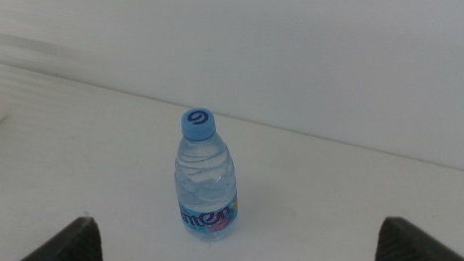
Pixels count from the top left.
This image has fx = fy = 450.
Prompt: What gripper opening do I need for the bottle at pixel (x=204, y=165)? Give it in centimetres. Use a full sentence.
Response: For the bottle at pixel (x=204, y=165), the width is 6.1cm.

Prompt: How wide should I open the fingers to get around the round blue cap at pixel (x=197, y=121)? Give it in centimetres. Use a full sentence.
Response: The width of the round blue cap at pixel (x=197, y=121) is 3.0cm.

